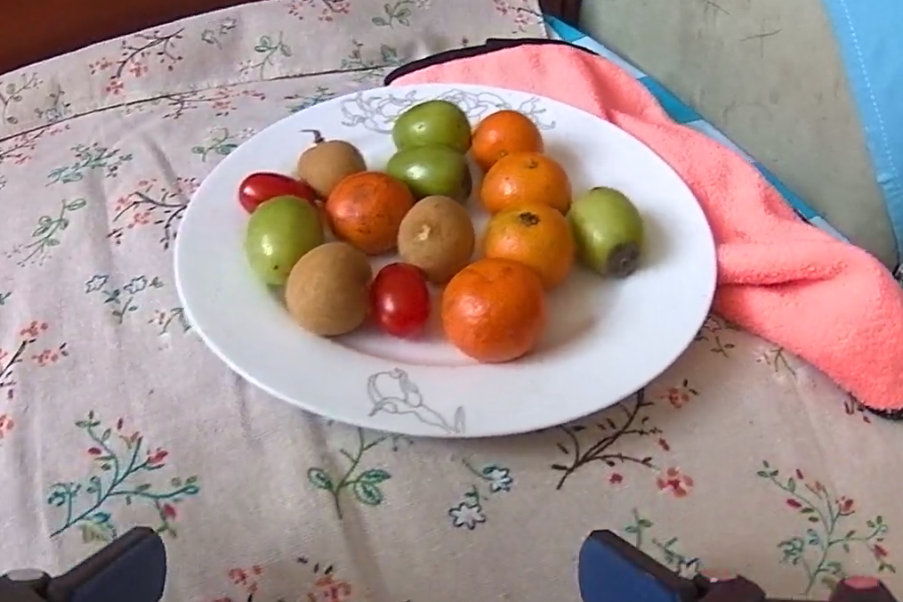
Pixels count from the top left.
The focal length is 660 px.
Moving the white plate seen at (x=614, y=333) over to the pink towel seen at (x=792, y=285) requires a horizontal shift in the frame to the right.
Carrying the pink towel seen at (x=792, y=285) to the orange seen at (x=491, y=309) means a horizontal move to the left in the frame.
